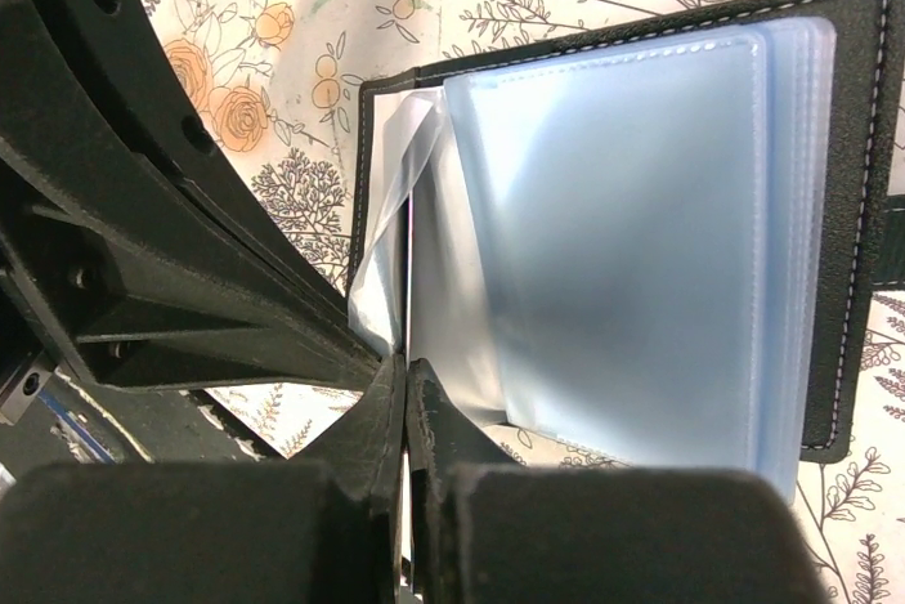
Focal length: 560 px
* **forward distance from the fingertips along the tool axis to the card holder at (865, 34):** 5.1 centimeters.
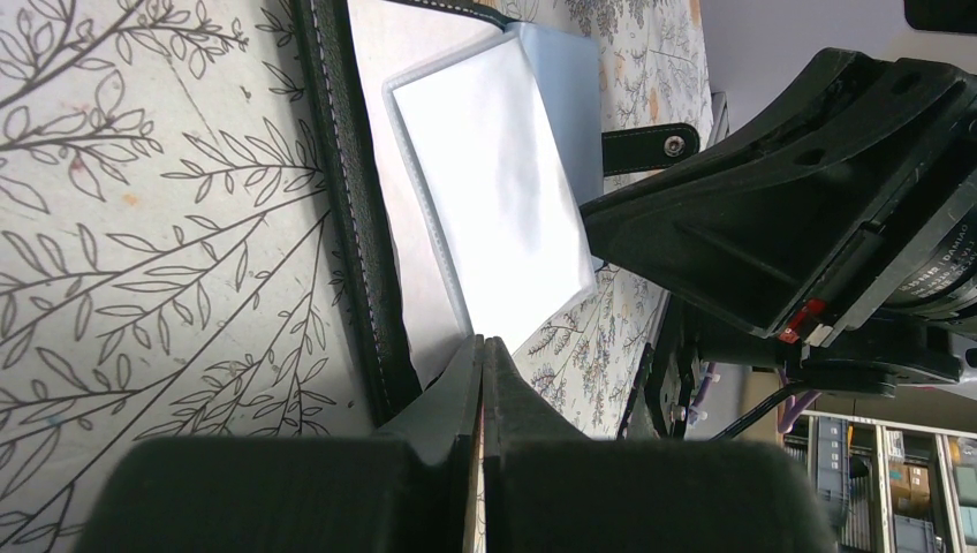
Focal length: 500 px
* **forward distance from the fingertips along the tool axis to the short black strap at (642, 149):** 11.5 centimeters.
